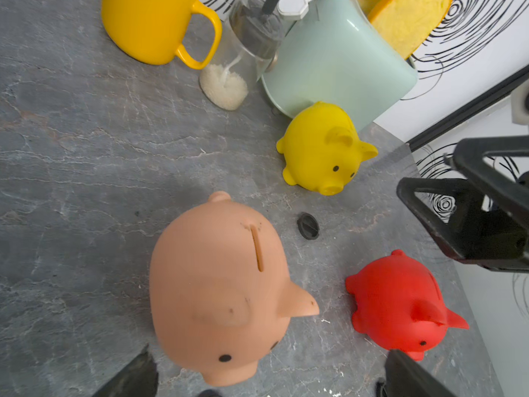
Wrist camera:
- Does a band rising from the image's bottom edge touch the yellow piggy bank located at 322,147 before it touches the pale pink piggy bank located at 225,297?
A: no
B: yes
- A
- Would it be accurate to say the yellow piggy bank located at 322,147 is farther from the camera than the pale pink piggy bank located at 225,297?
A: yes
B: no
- A
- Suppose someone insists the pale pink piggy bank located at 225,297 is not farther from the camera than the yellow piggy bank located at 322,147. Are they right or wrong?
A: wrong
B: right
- B
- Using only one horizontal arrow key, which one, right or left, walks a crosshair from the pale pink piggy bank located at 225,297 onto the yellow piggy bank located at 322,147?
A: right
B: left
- A
